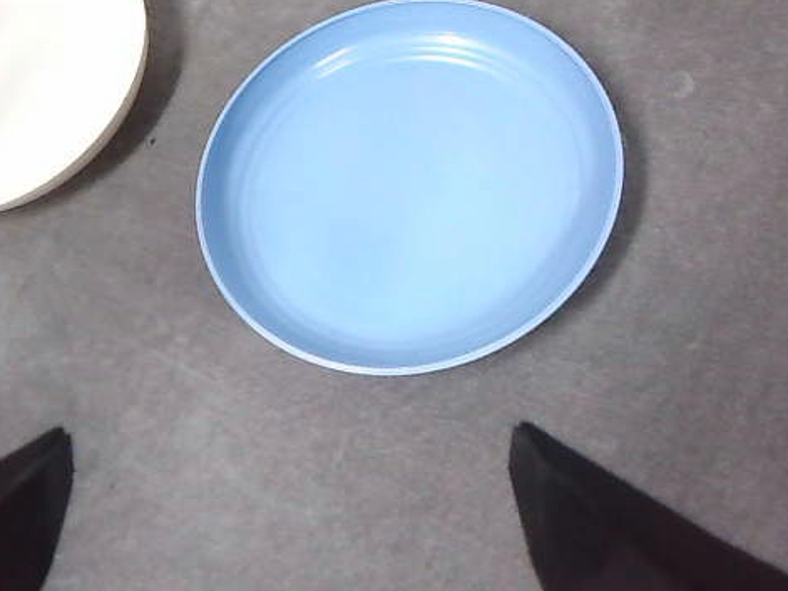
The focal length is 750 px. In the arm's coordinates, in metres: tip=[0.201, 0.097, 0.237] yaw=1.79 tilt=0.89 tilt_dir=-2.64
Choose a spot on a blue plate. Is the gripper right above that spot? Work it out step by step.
Blue plate: pixel (409, 183)
Going straight down, the gripper lands at: (458, 576)
Offset right in the picture ~ -0.006 m
Offset up in the picture ~ 0.181 m
Picture right, in the arm's axes = (cos(yaw), sin(yaw)) = (cos(1.79), sin(1.79)) = (-0.217, 0.976)
Picture up, in the arm's axes = (-sin(yaw), cos(yaw)) = (-0.976, -0.217)
Move = offset right * picture right + offset up * picture up = -0.006 * (-0.217, 0.976) + 0.181 * (-0.976, -0.217) = (-0.175, -0.045) m
New position = tip + move = (0.201, 0.097) + (-0.175, -0.045) = (0.026, 0.052) m
Distance to move = sqrt((-0.175)**2 + (-0.045)**2) = 0.181 m
Lined up (within 0.02 m)? 0.181 >= 0.02, so no
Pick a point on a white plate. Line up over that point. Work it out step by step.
White plate: pixel (0, 79)
Going straight down, the gripper lands at: (458, 576)
Offset right in the picture ~ -0.258 m
Offset up in the picture ~ 0.295 m
Picture right, in the arm's axes = (cos(yaw), sin(yaw)) = (cos(1.79), sin(1.79)) = (-0.217, 0.976)
Picture up, in the arm's axes = (-sin(yaw), cos(yaw)) = (-0.976, -0.217)
Move = offset right * picture right + offset up * picture up = -0.258 * (-0.217, 0.976) + 0.295 * (-0.976, -0.217) = (-0.232, -0.316) m
New position = tip + move = (0.201, 0.097) + (-0.232, -0.316) = (-0.031, -0.219) m
Distance to move = sqrt((-0.232)**2 + (-0.316)**2) = 0.392 m
Lined up already (within 0.02 m)? 0.392 >= 0.02, so no
